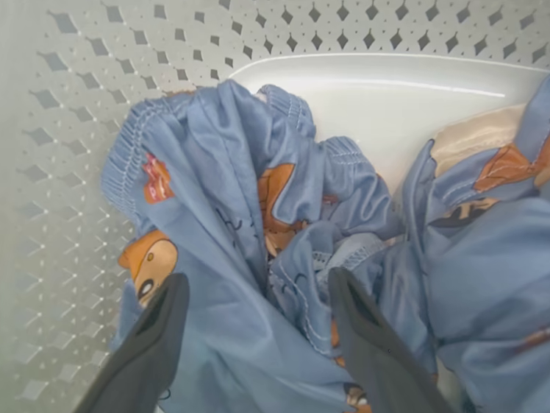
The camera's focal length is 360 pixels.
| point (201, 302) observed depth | 11.2cm. |
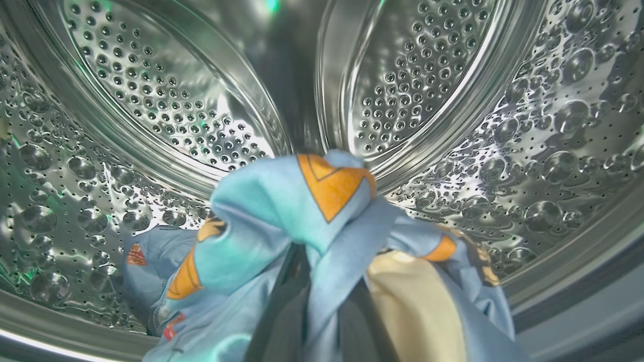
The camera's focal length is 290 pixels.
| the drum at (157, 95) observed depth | 35.9cm. |
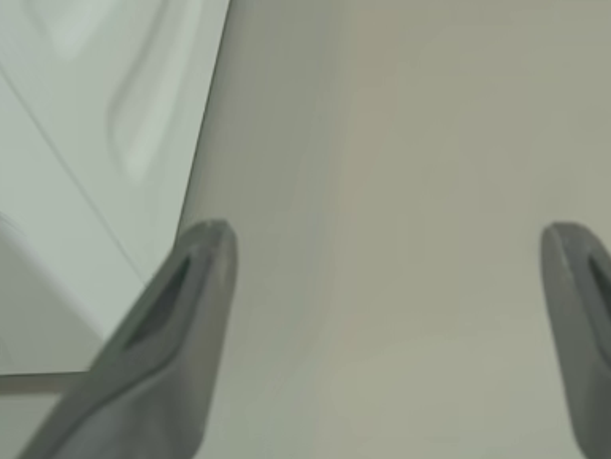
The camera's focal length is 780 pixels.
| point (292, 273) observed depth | 51.4cm. |
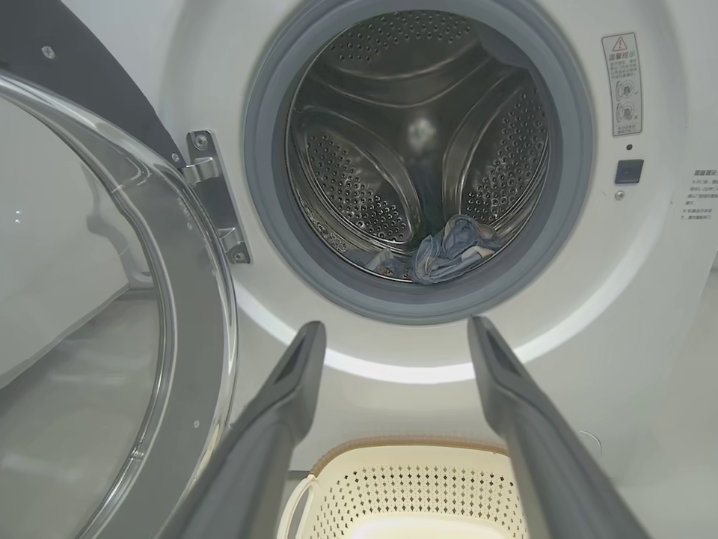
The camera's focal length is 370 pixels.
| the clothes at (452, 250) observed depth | 41.1cm. |
